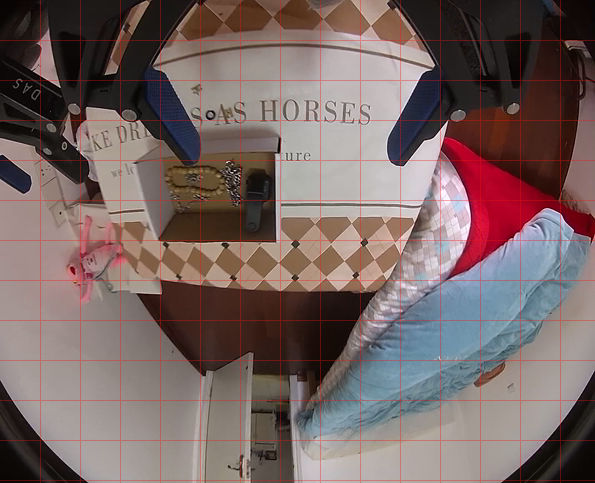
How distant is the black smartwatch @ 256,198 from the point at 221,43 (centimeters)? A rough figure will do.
Approximately 21 centimeters.
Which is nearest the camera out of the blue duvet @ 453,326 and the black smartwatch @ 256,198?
The black smartwatch.
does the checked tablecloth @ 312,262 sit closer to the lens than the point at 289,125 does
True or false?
False.
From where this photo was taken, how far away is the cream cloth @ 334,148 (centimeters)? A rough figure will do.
Approximately 29 centimeters.
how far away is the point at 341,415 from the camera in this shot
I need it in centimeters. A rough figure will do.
Approximately 82 centimeters.
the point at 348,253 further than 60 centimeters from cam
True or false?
False.
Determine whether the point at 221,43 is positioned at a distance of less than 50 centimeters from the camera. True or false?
True.
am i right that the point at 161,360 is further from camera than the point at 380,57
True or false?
True.
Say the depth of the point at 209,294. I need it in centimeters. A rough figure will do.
Approximately 117 centimeters.
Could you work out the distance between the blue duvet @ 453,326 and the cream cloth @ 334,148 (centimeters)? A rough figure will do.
Approximately 42 centimeters.
